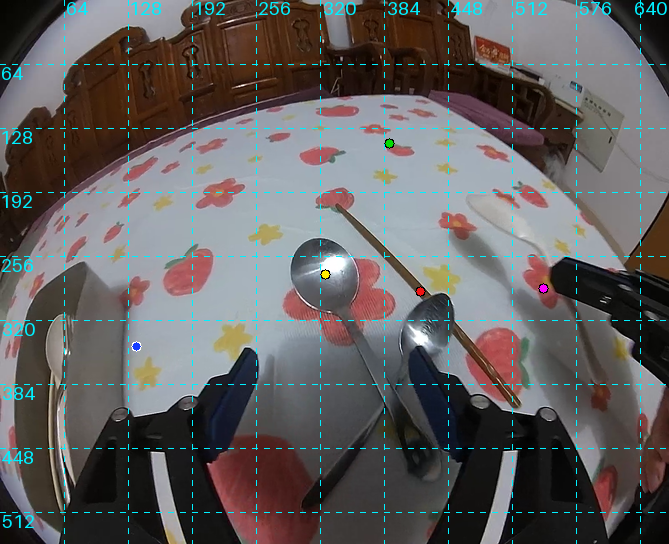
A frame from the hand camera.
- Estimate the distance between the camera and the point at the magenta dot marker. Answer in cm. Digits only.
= 16.1
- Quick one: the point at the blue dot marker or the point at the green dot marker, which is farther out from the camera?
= point at the green dot marker
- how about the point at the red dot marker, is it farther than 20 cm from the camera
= Nope.
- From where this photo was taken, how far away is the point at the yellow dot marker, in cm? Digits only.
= 15.5
